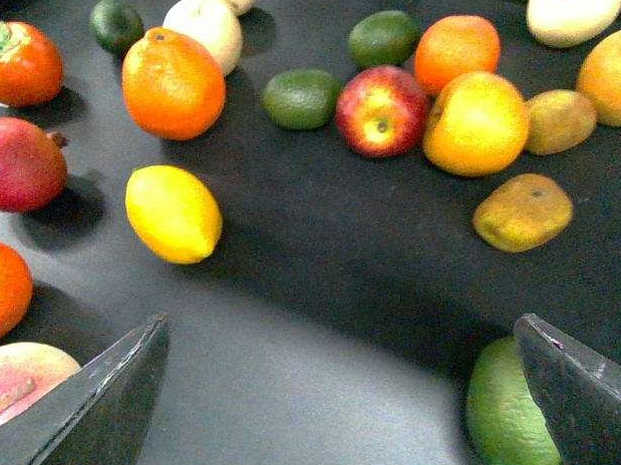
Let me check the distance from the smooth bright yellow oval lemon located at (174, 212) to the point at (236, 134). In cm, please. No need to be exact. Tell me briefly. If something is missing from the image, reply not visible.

Approximately 15 centimetres.

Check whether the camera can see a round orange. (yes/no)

Yes.

